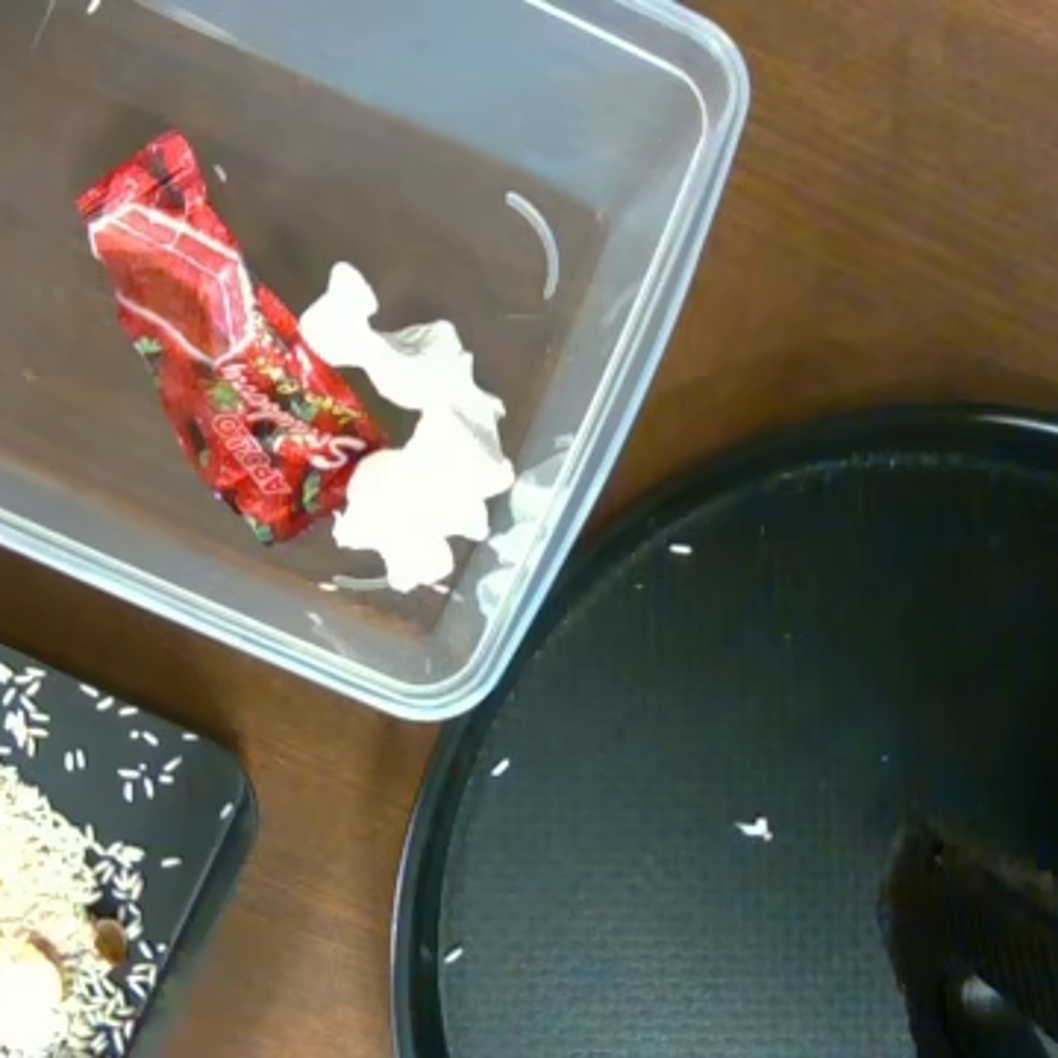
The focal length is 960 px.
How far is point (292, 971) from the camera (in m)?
0.315
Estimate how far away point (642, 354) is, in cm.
22.8
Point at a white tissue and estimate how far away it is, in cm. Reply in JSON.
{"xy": [421, 486], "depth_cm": 29.4}
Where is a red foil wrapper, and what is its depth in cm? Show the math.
Location: (271, 424)
Opposite edges: (106, 177), (331, 514)
Size in pixels = √((331 − 106)² + (514 − 177)²) = 405 px
Physical size ≈ 13.0 cm
Distance = focal length × physical size / size in pixels = 960 × 13.0 / 405 = 30.8 cm
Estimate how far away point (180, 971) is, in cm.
31.2
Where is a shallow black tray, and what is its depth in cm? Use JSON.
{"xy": [991, 630], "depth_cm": 32.6}
